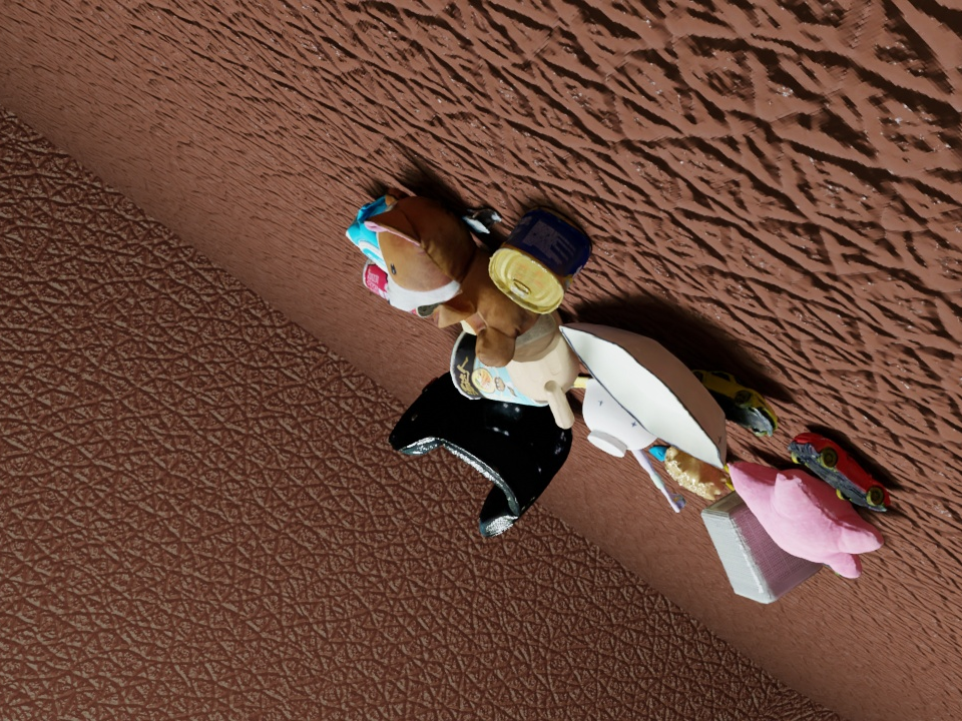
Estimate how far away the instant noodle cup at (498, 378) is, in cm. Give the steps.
Edges: (460, 333), (540, 407)
Physical span ≈ 13.9 cm
Span in the image = sqrt((540 - 460)^2 + (407 - 333)^2) = 109 px
Focal length ≈ 920 px
Depth = focal length * physical span / span in the image = 920 * 13.9 / 109 = 117.3 cm
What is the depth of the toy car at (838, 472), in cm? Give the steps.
Edges: (793, 437), (889, 506)
Physical span ≈ 10.7 cm
Span in the image = sqrt((889 - 793)^2 + (506 - 437)^2) = 118 px
Depth = focal length * physical span / span in the image = 920 * 10.7 / 118 = 83.4 cm
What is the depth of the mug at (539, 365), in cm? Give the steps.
Edges: (527, 330), (572, 426)
Physical span ≈ 12.0 cm
Span in the image = sqrt((572 - 527)^2 + (426 - 330)^2) = 106 px
Depth = focal length * physical span / span in the image = 920 * 12.0 / 106 = 104.2 cm
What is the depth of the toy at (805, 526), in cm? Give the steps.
Edges: (728, 465), (859, 562)
Physical span ≈ 17.3 cm
Span in the image = sqrt((859 - 728)^2 + (562 - 465)^2) = 163 px
Depth = focal length * physical span / span in the image = 920 * 17.3 / 163 = 97.6 cm
